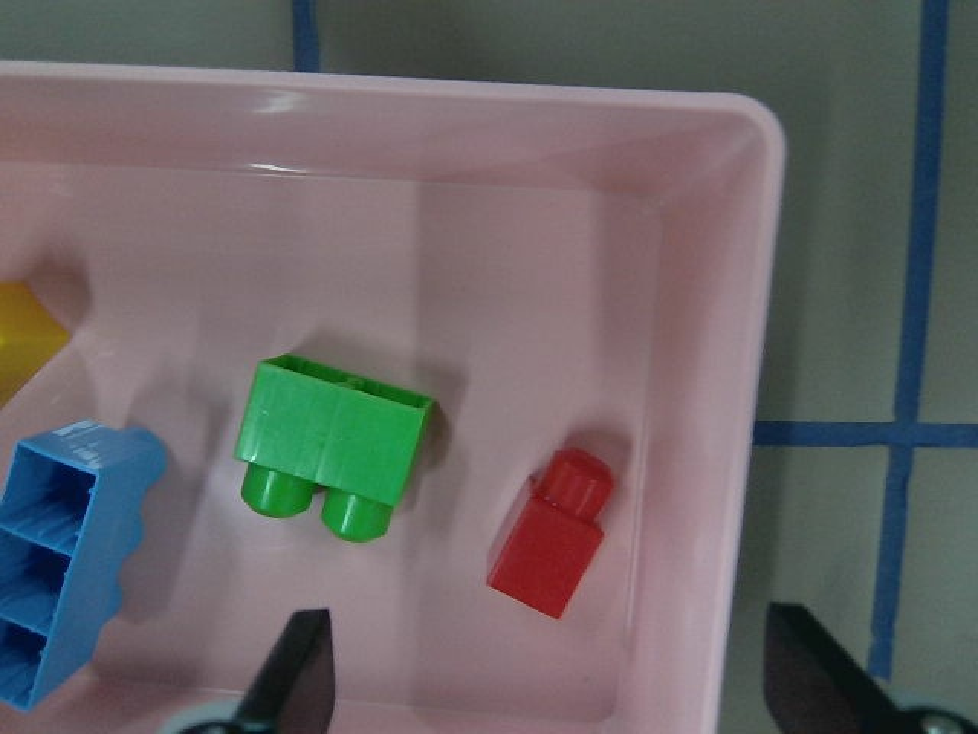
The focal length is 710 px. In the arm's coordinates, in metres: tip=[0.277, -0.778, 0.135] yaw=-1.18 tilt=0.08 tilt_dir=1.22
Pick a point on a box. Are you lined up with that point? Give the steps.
Box: at (541, 259)
Going straight down, the gripper lands at: (542, 514)
Gap right in the image ≈ 0.001 m
Gap up in the image ≈ 0.097 m
Image right, in the arm's axes = (cos(yaw), sin(yaw)) = (cos(-1.18), sin(-1.18)) = (0.381, -0.925)
Image up, in the arm's axes = (-sin(yaw), cos(yaw)) = (0.925, 0.381)
Move = gap right × image right + gap up × image up = 0.001 × (0.381, -0.925) + 0.097 × (0.925, 0.381) = (0.090, 0.036) m
Target = tip + move = (0.277, -0.778) + (0.090, 0.036) = (0.367, -0.742) m
Distance to move = √(0.090² + 0.036²) = 0.097 m
Lined up (within 0.02 m)? 0.097 ≥ 0.02, so no
